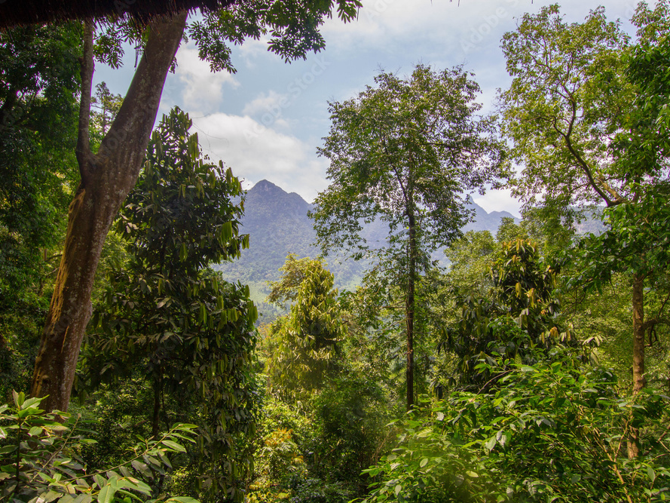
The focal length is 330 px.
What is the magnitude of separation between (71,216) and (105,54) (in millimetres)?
3755

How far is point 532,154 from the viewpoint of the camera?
28.3ft

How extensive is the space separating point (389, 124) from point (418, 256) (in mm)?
2890

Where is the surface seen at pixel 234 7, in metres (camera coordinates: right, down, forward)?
(-1.46, -3.51, 4.76)

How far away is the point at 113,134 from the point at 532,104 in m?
8.95

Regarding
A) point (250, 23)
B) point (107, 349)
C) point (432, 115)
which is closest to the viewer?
point (107, 349)

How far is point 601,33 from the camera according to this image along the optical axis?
788 centimetres

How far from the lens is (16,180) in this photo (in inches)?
205

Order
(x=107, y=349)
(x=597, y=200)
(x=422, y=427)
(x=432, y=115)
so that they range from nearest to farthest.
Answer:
(x=422, y=427) < (x=107, y=349) < (x=432, y=115) < (x=597, y=200)

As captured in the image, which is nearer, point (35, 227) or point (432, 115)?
point (35, 227)

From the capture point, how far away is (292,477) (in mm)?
6651

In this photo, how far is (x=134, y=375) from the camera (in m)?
4.80

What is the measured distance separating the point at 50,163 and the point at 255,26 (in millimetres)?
4726

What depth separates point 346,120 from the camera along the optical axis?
25.5 feet

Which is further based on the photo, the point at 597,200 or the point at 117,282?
the point at 597,200

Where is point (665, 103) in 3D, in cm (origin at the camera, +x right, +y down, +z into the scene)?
(381, -170, 388)

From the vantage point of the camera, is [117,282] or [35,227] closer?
[117,282]

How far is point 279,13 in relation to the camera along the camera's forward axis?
172 inches

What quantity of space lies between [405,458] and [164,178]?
4.16 metres

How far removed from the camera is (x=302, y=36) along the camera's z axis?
465cm

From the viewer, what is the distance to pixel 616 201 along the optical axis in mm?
7924

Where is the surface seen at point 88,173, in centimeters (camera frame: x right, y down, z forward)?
(-219, -70, 291)

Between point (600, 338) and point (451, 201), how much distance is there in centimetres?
364
